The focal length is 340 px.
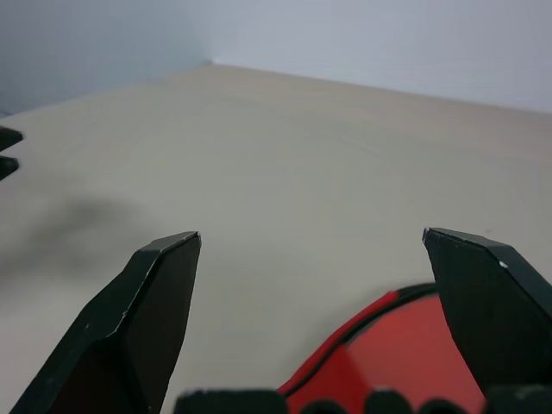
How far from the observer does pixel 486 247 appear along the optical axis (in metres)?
0.075

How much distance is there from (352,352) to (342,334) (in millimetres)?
11

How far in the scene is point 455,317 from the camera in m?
0.084

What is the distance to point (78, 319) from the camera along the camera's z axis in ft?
0.197

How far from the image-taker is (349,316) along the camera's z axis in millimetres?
205

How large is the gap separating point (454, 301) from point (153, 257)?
7.4 cm

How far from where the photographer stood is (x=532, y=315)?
61 millimetres

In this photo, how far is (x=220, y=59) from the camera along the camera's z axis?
2.610 feet

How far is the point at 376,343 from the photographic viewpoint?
0.598ft

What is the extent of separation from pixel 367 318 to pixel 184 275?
5.46 inches

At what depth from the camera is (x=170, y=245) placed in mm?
82

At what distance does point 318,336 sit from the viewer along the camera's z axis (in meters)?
0.194

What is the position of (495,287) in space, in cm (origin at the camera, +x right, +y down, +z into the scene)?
(4.7, 1.7, 7.0)

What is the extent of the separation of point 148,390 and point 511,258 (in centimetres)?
7.8

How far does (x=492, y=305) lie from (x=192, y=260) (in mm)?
74

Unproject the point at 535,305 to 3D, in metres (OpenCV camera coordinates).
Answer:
(0.048, 0.018, 0.061)

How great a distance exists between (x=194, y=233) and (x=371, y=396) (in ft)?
0.217

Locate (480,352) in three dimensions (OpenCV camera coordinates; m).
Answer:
(0.046, 0.032, 0.074)
